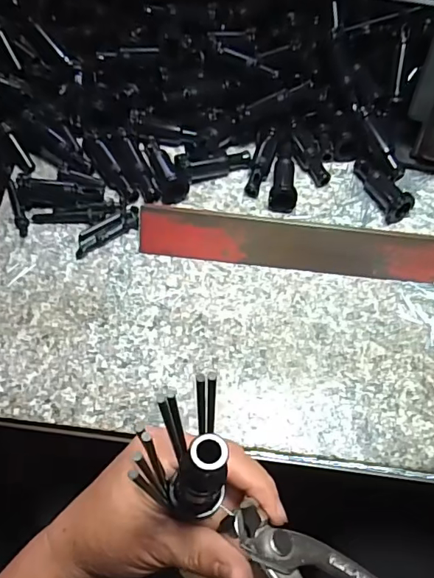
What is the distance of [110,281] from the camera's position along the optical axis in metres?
0.41

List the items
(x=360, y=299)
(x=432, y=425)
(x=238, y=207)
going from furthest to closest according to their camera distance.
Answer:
(x=238, y=207)
(x=360, y=299)
(x=432, y=425)

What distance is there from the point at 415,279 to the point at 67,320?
284mm

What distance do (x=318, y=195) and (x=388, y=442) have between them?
0.23 meters

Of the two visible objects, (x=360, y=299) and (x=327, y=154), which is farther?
(x=327, y=154)

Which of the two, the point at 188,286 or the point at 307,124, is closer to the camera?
the point at 188,286

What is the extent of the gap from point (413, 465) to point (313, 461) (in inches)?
2.85

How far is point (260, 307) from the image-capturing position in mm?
394

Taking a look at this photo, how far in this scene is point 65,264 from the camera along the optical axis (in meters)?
0.41

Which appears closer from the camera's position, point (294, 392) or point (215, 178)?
point (294, 392)

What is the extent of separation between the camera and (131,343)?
374mm

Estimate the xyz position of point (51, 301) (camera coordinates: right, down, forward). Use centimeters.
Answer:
(-12.9, 1.3, 39.3)

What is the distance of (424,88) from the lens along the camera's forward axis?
0.45 m

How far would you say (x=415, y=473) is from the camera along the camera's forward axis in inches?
12.65

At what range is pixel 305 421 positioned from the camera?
0.34 m

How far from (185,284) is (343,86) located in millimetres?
234

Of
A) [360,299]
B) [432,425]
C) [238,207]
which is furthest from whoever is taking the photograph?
[238,207]

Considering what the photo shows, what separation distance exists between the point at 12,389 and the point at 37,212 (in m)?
0.16

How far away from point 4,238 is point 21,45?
0.18 metres

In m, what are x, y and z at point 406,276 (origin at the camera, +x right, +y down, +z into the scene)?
(0.158, -0.007, 0.412)

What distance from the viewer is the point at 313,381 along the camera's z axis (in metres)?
0.36

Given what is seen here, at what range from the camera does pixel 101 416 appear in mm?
340

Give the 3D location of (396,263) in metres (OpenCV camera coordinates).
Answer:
(0.148, -0.017, 0.409)
